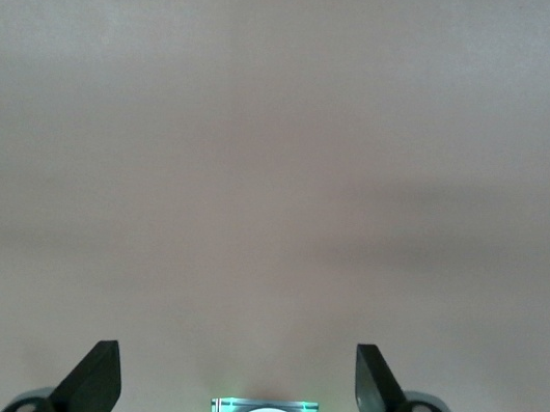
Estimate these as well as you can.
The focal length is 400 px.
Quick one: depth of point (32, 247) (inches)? 25.0 inches
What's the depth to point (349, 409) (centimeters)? 74.0 centimeters
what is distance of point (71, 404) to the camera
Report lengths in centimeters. 11.2 centimeters
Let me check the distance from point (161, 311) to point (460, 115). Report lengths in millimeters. 562 millimeters
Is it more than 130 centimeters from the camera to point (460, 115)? no
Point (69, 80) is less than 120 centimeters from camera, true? yes
